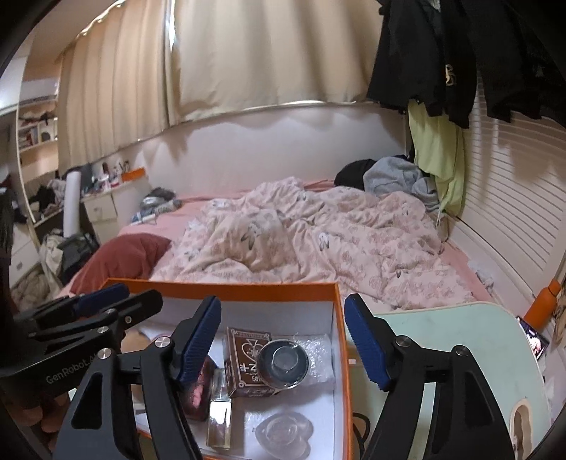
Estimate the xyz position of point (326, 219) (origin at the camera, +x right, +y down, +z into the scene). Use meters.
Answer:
(0.170, -0.081, 0.829)

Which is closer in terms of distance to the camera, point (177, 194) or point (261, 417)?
point (261, 417)

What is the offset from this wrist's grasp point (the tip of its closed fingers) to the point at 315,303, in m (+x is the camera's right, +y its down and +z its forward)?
(0.025, 0.015, 0.040)

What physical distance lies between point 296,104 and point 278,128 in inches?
7.57

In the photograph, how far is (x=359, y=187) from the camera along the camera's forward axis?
112.3 centimetres

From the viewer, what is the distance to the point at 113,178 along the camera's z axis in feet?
3.807

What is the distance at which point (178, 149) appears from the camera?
129.6 cm

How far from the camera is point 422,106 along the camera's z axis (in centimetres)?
63.9

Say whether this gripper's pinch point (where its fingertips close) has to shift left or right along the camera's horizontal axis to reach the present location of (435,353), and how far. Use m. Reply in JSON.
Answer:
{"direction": "right", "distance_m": 0.062}

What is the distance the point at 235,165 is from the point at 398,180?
0.985 m

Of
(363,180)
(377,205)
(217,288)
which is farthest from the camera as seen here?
(363,180)

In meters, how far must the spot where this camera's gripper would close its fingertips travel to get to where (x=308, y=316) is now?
0.058

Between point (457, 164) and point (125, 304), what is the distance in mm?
1009

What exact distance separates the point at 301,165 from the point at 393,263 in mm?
925

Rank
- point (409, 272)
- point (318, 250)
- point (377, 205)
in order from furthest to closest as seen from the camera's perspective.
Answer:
1. point (377, 205)
2. point (318, 250)
3. point (409, 272)

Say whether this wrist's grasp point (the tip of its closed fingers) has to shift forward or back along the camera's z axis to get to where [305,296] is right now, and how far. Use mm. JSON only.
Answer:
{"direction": "forward", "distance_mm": 38}

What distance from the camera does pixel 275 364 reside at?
0.131 metres

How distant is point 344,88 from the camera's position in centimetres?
98.4

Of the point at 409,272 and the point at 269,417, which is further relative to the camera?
the point at 409,272

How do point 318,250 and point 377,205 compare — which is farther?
point 377,205

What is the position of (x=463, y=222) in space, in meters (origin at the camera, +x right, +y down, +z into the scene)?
(0.749, -0.075, 0.671)

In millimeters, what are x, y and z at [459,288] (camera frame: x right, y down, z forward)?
(426, 115, 388)

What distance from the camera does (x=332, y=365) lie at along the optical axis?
155 mm

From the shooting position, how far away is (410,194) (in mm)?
921

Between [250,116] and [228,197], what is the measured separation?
536 millimetres

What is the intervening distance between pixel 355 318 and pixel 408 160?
1.220 meters

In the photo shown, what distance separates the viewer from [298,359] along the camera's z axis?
134 mm
